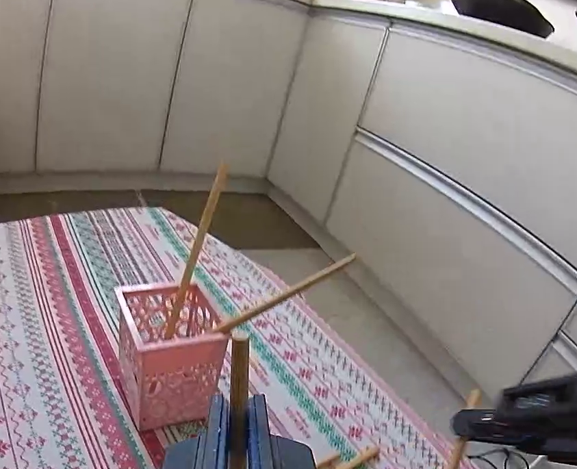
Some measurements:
Estimate how far from the lens the surface at <244, 97> is.
A: 267.3 centimetres
B: 135.8 centimetres
C: 69.0 centimetres
D: 526.0 centimetres
=> B
Please report the distance between the lens and the surface at <154, 35>.
A: 173.8 centimetres
B: 70.4 centimetres
C: 110.6 centimetres
D: 273.2 centimetres
=> C
How far does the camera sit from the surface at <240, 289>?
A: 108.3 centimetres
B: 27.9 centimetres
C: 213.5 centimetres
D: 54.9 centimetres
=> D
What's the camera's distance to the surface at <28, 185>?
A: 112.6 centimetres
B: 350.5 centimetres
C: 198.7 centimetres
=> A
In terms of depth, which comes first from the camera: the surface at <200, 155> or the surface at <349, 335>?
A: the surface at <200, 155>
B: the surface at <349, 335>
=> B
Judging from the image, how far is the surface at <244, 97> from the surface at <349, 335>?
A: 277.8 centimetres
B: 186.4 centimetres
C: 84.0 centimetres
D: 125.1 centimetres
=> C
What depth does the camera see the surface at <429, 436> at?
A: 16.8 centimetres
B: 25.9 centimetres
C: 40.0 centimetres
D: 10.9 centimetres
=> C
